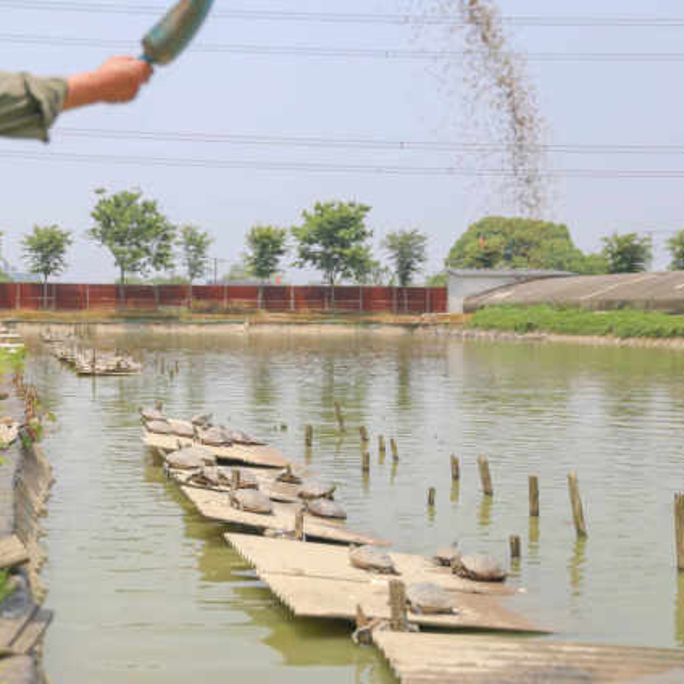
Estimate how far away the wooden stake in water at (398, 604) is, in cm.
623.4
